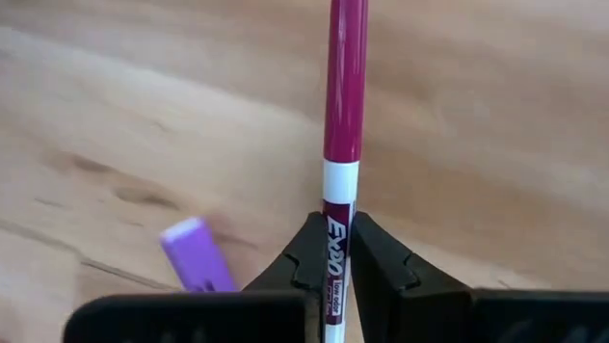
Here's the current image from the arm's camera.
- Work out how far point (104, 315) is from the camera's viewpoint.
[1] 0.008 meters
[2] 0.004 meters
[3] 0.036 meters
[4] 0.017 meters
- 3
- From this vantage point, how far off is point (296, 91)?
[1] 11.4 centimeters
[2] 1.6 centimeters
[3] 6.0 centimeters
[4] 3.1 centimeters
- 1
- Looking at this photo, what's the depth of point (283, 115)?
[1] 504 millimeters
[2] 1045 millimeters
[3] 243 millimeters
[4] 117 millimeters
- 4
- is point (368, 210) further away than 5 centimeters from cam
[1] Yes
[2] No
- 1
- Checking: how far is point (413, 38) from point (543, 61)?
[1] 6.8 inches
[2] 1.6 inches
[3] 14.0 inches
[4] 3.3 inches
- 2
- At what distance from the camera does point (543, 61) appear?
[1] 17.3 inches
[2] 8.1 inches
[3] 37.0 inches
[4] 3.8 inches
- 4
